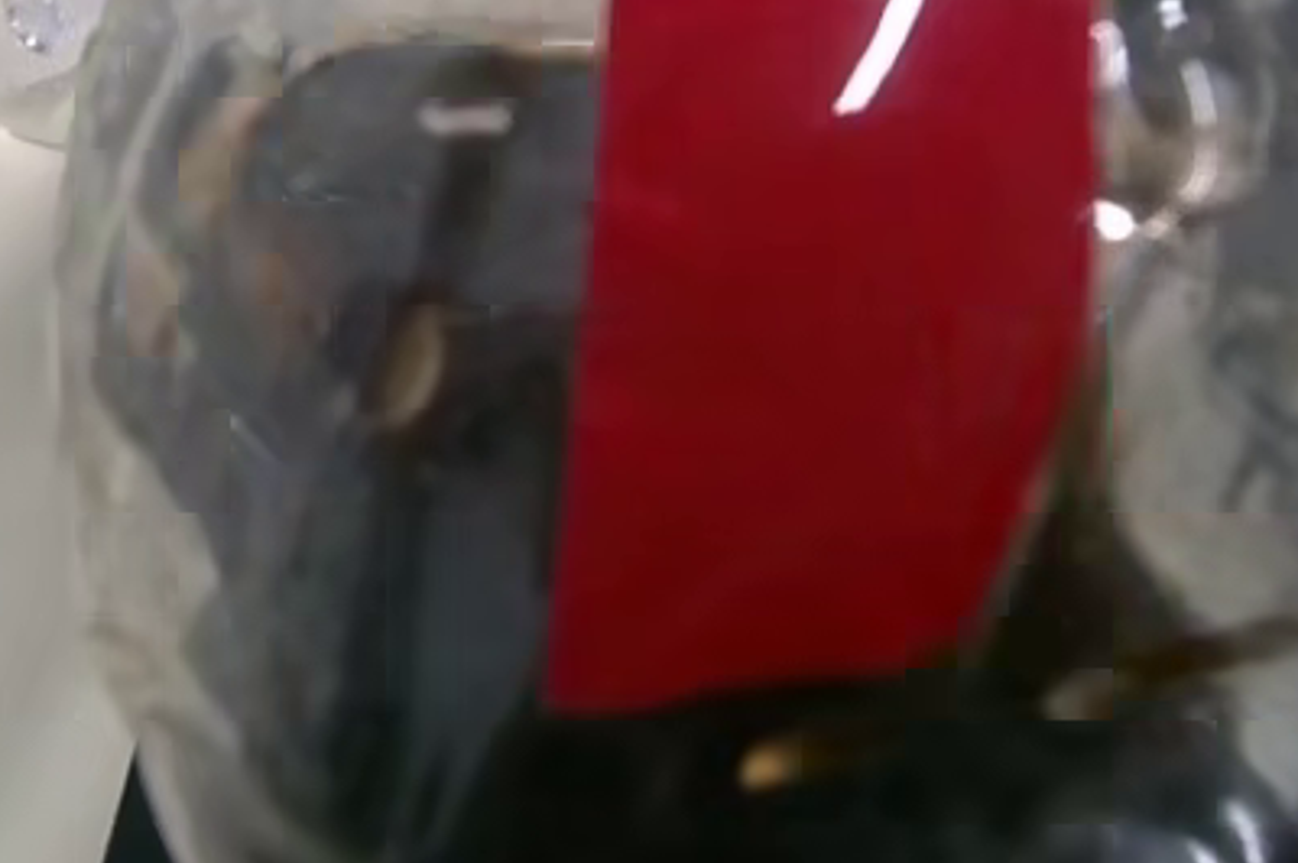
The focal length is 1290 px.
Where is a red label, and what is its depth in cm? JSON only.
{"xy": [838, 316], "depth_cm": 6.4}
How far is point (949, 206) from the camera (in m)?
0.065
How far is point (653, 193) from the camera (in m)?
0.065
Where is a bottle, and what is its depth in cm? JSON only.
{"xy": [744, 303], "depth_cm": 6.4}
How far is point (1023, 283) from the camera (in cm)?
6.5
